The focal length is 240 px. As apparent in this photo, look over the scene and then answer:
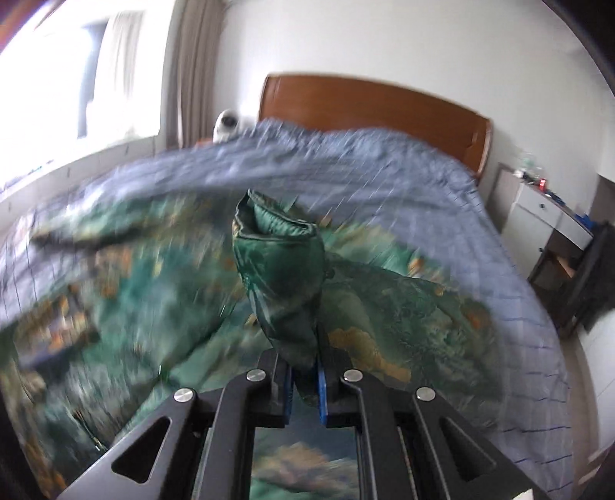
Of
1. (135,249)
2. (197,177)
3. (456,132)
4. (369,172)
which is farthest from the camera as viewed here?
(456,132)

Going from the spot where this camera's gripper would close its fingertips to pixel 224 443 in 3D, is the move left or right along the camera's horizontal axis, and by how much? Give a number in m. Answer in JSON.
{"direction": "left", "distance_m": 0.019}

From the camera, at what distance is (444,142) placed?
1.251 metres

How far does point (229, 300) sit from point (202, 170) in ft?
2.149

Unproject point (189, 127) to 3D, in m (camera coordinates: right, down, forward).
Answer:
(-1.169, -1.424, 1.906)

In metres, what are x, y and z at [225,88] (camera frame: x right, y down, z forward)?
(-0.795, -1.822, 1.805)

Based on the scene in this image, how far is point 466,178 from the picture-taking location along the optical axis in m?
0.961

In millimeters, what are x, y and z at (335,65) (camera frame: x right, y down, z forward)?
(253, -1585, 1343)

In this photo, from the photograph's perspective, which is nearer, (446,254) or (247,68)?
(446,254)

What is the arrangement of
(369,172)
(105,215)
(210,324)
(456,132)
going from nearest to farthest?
(210,324), (105,215), (369,172), (456,132)

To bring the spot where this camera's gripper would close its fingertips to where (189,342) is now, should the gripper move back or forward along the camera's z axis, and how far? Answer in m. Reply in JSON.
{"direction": "forward", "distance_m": 0.064}

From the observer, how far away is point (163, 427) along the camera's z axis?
4.5 centimetres

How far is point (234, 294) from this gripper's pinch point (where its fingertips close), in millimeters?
160

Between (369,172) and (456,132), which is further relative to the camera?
(456,132)

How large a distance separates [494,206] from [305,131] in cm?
150.4

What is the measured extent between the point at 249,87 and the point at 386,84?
1278 mm

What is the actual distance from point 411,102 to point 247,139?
1.162 metres

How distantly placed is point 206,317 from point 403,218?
531 mm

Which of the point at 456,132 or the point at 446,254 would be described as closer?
the point at 446,254

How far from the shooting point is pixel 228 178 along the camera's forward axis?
661mm

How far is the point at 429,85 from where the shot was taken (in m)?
1.141

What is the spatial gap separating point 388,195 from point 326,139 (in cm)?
85.8

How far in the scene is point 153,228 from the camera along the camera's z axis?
13.21 inches

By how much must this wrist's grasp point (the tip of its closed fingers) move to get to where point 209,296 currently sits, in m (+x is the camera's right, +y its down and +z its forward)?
(-0.108, -0.002, 0.124)

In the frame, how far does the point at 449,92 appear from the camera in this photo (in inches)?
43.22

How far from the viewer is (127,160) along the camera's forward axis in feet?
5.144

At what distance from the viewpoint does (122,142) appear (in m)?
1.435
